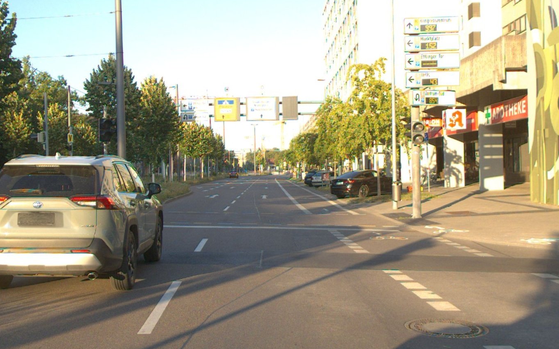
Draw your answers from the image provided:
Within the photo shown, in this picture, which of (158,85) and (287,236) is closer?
(287,236)

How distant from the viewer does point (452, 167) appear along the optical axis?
4378cm

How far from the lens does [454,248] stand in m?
13.4

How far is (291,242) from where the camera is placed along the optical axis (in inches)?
557

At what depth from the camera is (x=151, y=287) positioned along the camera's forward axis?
334 inches

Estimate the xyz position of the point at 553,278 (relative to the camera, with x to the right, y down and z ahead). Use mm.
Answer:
(3749, 1358, 9315)

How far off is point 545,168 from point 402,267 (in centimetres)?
1742

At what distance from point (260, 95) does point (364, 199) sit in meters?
25.0

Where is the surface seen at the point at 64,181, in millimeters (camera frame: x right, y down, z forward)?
(-2399, 72, 7243)

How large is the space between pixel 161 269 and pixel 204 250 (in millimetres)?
2506

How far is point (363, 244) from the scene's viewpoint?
46.1 ft

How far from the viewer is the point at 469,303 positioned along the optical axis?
24.6 ft

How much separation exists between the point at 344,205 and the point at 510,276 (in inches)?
818

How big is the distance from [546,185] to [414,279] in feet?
60.7

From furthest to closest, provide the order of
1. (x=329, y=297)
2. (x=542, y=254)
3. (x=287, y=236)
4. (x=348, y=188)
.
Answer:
(x=348, y=188)
(x=287, y=236)
(x=542, y=254)
(x=329, y=297)

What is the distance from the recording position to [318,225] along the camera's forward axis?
19061 mm

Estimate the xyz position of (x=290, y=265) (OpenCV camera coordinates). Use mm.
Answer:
(177, 1384, 10566)

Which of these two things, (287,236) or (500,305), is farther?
(287,236)

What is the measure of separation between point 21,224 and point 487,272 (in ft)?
21.5

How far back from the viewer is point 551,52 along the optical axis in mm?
24868

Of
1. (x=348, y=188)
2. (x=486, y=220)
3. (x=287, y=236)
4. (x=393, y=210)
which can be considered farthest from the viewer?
(x=348, y=188)

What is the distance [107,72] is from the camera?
3208 cm

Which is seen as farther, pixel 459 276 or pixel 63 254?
pixel 459 276
